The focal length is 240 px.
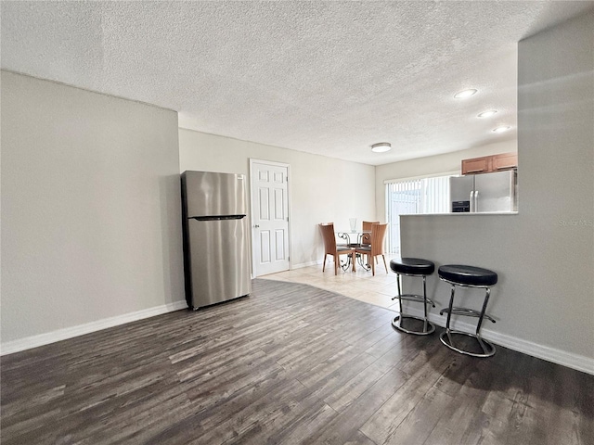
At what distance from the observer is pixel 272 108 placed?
2.99 m

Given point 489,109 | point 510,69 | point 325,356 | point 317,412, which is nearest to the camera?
point 317,412

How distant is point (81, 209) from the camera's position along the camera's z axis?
2.41m

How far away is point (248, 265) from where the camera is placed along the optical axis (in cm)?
338

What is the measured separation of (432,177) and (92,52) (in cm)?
626

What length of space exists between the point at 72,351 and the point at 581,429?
3.55 metres

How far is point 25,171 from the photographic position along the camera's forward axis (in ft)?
7.08

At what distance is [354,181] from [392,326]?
451cm

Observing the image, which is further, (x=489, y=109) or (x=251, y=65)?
(x=489, y=109)

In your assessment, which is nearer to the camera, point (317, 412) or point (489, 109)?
point (317, 412)

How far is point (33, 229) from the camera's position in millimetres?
2195

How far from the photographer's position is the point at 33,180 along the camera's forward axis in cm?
219

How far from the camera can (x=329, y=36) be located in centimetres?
179

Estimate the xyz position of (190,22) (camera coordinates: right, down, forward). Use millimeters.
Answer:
(-729, -1372, 1629)

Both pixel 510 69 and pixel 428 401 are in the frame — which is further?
pixel 510 69

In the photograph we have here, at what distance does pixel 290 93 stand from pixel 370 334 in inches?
104

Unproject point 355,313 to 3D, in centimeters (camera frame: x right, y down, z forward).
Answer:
(67, 105, 274)

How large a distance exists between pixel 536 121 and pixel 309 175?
384cm

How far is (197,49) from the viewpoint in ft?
6.21

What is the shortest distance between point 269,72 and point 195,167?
6.90 ft

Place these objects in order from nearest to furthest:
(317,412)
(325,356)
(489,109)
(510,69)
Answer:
(317,412) → (325,356) → (510,69) → (489,109)

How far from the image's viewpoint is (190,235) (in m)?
2.93

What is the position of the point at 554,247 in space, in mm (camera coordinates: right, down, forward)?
(1922, 184, 1771)
